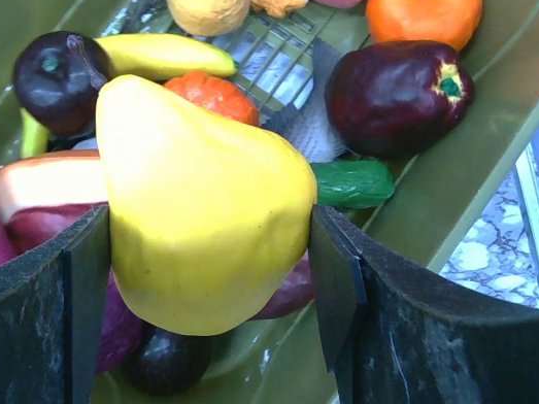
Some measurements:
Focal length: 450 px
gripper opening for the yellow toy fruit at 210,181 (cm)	6.2
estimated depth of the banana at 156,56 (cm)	31.0
